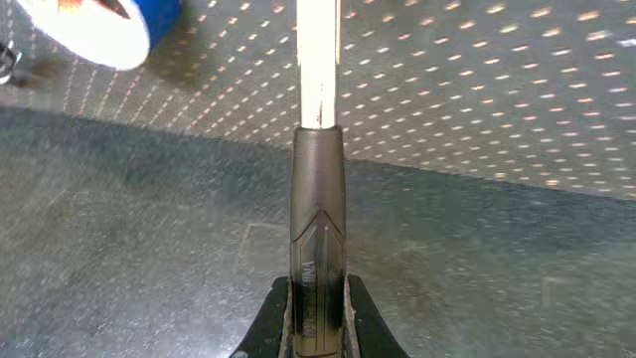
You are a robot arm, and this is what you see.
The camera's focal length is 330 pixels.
camera to pixel <351, 24> distance pls
(Unit: centimeters) No need to be exact. Reply in plain English.
=> The depth is 22 centimeters.
closest to cam between pixel <36, 253> and pixel <525, 116>? Reply in plain English.
=> I'd say pixel <525, 116>.
the depth at pixel <454, 40>? (Unit: centimeters) No need to be exact. Reply in plain English.
=> I'd say 22 centimeters.
How far off is pixel <484, 148> from whoever took this picture? (Unit: centimeters) No need to be exact. Reply in plain English.
=> I'd estimate 31 centimeters.
How far from the camera would you say pixel <57, 312> is? (Unit: centimeters) No need to be exact. Reply in plain English.
=> It's roughly 33 centimeters from the lens.
Give the depth of pixel <107, 298> relative to the camera. (Unit: centimeters) No need to be exact. Reply in plain English.
=> It's 33 centimeters away.
